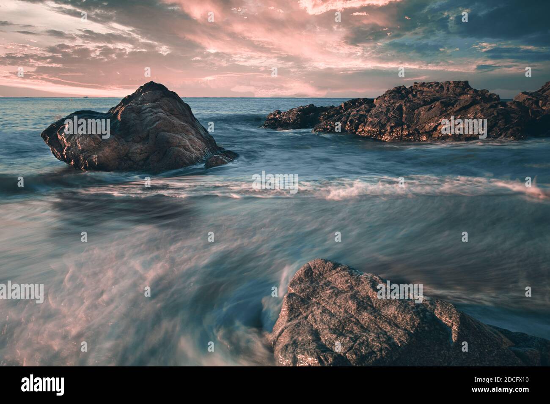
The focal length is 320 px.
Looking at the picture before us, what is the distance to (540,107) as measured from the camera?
2688 cm

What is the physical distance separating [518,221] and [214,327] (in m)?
8.90

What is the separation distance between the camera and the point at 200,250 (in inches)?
292

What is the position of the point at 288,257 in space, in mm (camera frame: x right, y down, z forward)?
(315, 1283, 7242)

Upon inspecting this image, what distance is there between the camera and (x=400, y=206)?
10250mm

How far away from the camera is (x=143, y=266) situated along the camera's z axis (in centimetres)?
662

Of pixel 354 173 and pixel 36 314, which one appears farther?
pixel 354 173

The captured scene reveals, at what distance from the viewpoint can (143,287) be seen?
5840 millimetres

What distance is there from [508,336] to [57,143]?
17.3 metres

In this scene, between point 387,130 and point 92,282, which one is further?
point 387,130

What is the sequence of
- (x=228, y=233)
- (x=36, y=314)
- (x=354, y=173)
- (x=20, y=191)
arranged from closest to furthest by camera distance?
(x=36, y=314), (x=228, y=233), (x=20, y=191), (x=354, y=173)

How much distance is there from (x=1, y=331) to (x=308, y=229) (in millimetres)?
6448

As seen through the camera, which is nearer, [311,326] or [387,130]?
[311,326]

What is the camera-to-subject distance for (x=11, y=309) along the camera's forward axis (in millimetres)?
5289

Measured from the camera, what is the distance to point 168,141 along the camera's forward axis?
48.4 ft

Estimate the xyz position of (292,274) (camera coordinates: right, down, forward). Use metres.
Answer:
(0.35, 1.49, 6.52)

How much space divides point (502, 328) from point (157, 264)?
19.8ft

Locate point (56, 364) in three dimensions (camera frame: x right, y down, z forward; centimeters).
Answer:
(-292, 217, 423)

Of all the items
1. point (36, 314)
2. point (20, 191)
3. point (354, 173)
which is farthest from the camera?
point (354, 173)

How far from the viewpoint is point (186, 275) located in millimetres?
6324

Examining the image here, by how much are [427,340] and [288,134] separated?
28687mm

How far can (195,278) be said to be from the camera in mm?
6289
